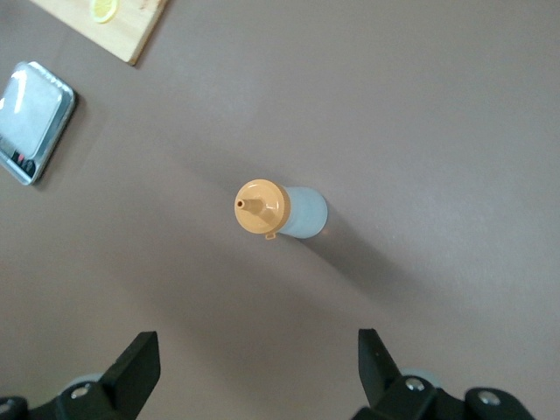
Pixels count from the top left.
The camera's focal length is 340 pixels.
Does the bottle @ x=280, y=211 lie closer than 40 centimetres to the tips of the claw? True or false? true
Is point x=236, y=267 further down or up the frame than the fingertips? up
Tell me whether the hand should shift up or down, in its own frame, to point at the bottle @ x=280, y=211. up
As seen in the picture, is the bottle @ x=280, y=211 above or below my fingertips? above
